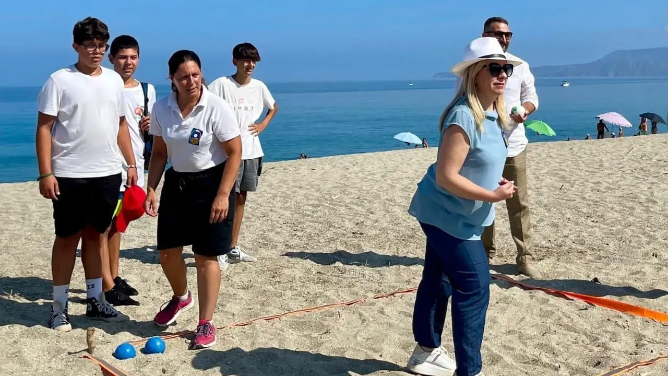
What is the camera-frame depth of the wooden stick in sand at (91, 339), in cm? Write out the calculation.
Opposite edges: (90, 327), (90, 354)
Physical size across the line of sight ≈ 16.1 cm
Size in pixels = 354 - 327 = 27 px
Focal length ≈ 680 px
Depth = focal length × physical size / size in pixels = 680 × 16.1 / 27 = 405.5 cm
